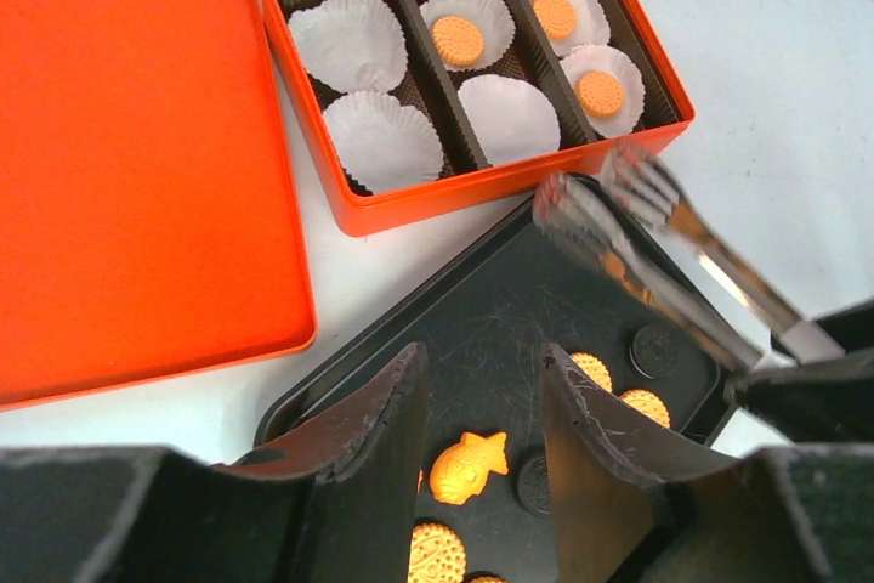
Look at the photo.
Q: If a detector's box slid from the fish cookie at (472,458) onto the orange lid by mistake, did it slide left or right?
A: left
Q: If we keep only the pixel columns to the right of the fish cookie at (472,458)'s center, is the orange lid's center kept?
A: no
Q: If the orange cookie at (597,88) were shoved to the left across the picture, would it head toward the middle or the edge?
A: the middle
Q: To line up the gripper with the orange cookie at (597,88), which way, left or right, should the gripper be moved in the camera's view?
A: right
